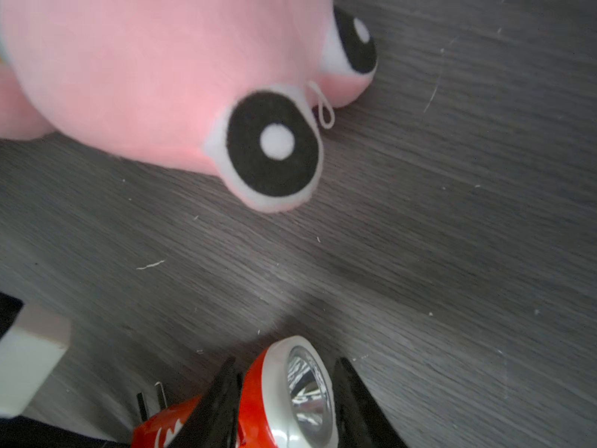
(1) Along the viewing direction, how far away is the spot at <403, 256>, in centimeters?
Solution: around 12.8 centimeters
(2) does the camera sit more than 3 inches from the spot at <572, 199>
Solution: yes
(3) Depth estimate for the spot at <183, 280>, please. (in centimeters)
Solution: around 15.6 centimeters
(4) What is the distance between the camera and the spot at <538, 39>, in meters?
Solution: around 0.115 meters
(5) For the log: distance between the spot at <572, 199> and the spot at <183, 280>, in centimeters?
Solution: around 20.2 centimeters
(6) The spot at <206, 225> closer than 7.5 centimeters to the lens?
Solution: no
